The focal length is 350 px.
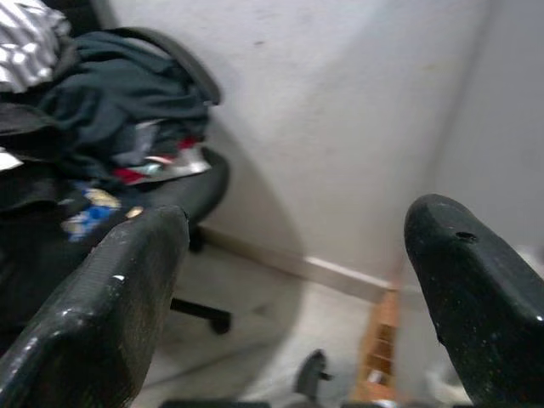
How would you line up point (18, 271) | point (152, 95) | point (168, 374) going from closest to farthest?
point (18, 271) → point (152, 95) → point (168, 374)

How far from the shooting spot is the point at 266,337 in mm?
903

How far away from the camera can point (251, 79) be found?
0.762m

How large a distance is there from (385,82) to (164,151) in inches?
17.08

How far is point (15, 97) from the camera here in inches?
20.58

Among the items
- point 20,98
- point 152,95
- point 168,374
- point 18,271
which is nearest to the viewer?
point 18,271

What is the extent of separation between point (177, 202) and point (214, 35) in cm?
38.2

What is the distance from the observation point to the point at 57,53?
0.569m

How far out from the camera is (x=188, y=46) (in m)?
0.774

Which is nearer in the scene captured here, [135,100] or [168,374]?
[135,100]

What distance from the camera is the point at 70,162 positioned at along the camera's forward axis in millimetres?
539

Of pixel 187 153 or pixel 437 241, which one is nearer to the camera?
pixel 437 241

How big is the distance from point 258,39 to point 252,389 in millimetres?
786

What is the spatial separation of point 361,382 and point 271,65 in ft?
2.320

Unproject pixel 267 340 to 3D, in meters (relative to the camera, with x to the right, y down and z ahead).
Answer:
(-0.017, 0.354, 0.897)

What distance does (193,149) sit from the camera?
66.5 centimetres

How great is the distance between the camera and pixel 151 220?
0.265 ft

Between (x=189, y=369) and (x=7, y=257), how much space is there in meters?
0.543

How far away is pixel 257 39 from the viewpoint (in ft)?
2.307

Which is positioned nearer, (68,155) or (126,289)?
(126,289)

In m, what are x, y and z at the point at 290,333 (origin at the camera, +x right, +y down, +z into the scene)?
(0.043, 0.341, 0.910)

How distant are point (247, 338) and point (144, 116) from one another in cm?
61.0

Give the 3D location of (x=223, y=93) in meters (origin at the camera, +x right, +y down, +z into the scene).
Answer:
(-0.118, -0.263, 0.810)
